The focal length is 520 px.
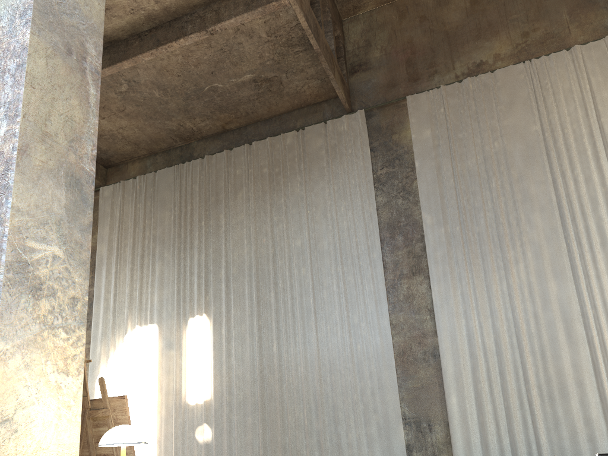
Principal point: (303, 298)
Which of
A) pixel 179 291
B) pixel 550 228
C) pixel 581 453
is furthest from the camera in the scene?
pixel 179 291

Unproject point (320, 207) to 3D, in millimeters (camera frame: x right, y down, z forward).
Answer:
(370, -2066, 11838)

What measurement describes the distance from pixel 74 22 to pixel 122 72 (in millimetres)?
8733

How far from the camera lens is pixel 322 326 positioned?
36.5 ft

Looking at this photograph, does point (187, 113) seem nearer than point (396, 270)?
No

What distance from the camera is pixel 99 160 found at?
14.5m

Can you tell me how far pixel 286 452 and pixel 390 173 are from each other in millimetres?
6447

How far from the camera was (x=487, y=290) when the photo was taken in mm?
10065

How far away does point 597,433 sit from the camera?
8.77m

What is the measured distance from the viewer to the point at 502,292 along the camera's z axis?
9.96m

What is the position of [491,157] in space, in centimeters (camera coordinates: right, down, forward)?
(382, -288, 1064)

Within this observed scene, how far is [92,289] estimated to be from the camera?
14005 millimetres

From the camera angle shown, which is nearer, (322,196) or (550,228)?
(550,228)

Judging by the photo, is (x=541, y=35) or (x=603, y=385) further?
(x=541, y=35)

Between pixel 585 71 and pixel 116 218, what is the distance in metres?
11.5

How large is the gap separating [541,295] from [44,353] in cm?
894

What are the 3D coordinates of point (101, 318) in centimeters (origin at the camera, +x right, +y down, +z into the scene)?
(-519, 51, 1340)

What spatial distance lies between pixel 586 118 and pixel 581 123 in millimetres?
157

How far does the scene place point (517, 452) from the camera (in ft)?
29.8

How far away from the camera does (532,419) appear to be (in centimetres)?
921

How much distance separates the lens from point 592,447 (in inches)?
345

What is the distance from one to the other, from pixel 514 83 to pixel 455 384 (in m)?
6.38

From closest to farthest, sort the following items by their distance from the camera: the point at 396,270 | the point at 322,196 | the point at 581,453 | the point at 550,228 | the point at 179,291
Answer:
1. the point at 581,453
2. the point at 550,228
3. the point at 396,270
4. the point at 322,196
5. the point at 179,291
